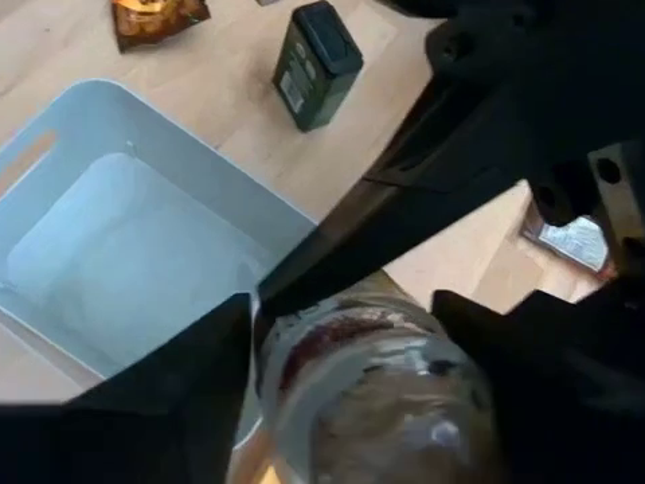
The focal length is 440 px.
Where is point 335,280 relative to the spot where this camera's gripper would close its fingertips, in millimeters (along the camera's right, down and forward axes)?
(-2, -12, -28)

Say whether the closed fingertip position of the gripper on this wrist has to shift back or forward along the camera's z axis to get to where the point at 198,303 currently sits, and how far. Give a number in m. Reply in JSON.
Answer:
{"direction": "forward", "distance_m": 0.197}

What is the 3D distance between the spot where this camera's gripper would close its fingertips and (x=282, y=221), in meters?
0.17

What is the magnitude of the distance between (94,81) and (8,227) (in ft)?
0.35

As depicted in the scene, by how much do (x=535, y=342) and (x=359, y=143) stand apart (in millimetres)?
316

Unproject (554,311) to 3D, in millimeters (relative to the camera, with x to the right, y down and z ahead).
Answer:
(63, 19, 121)

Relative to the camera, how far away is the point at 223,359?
0.08 metres

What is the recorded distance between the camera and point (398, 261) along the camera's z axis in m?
0.36

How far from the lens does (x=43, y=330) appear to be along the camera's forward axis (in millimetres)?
239

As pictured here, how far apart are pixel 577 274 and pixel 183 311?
0.35 metres

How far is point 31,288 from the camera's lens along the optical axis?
276 mm

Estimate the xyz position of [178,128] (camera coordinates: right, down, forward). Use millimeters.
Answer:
(-86, -68, 254)

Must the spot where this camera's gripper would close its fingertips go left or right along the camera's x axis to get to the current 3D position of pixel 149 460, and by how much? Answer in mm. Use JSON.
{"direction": "left", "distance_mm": 24}

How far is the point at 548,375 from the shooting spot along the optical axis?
0.219 ft

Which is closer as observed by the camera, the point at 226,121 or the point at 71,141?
the point at 71,141

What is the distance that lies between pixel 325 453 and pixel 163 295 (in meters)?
0.26

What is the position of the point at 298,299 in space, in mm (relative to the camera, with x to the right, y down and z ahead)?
(-5, 11, 83)

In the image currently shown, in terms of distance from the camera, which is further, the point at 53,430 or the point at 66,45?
the point at 66,45

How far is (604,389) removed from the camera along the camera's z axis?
63 mm

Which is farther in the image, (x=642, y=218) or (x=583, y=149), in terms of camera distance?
(x=642, y=218)

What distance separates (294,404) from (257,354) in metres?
0.02

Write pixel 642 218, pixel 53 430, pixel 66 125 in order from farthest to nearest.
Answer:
1. pixel 66 125
2. pixel 642 218
3. pixel 53 430

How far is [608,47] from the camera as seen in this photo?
0.216 ft

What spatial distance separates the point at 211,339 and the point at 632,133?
2.99 inches

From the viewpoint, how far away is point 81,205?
298 mm

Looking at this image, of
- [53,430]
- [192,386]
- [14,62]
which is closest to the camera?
[53,430]

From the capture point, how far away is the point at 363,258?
0.08 metres
